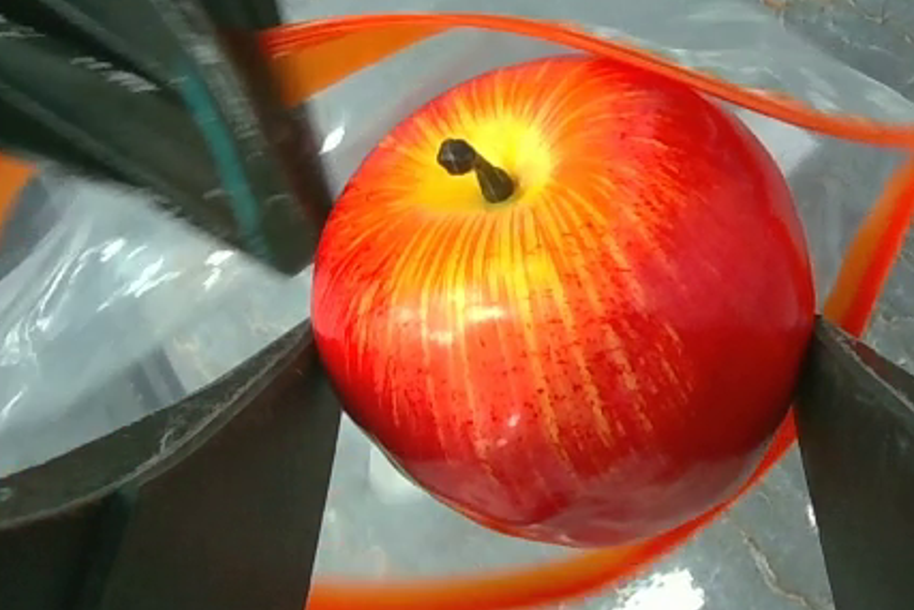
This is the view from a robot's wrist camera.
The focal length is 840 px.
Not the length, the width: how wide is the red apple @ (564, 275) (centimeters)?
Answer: 7.7 cm.
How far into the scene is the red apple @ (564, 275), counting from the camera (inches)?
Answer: 4.5 in.
